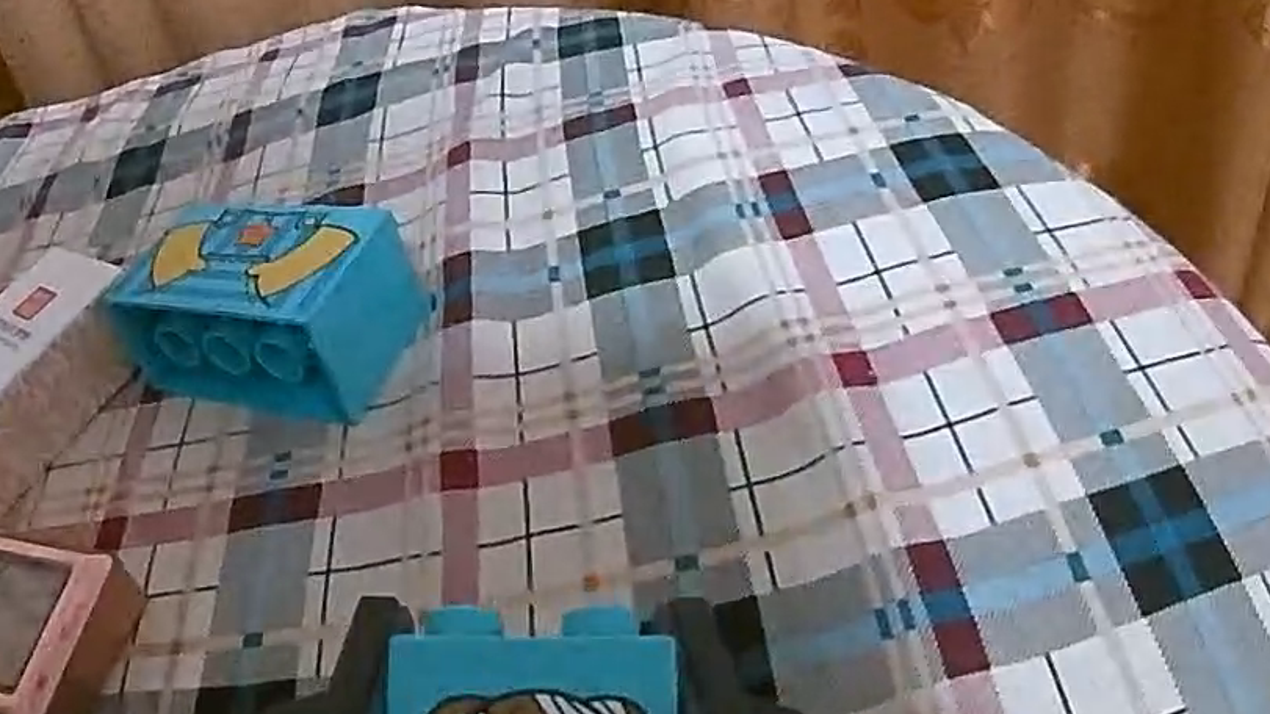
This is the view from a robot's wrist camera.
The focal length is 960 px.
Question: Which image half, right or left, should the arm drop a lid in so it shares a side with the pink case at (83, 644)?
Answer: left

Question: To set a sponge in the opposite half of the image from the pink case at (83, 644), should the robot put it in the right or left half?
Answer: right

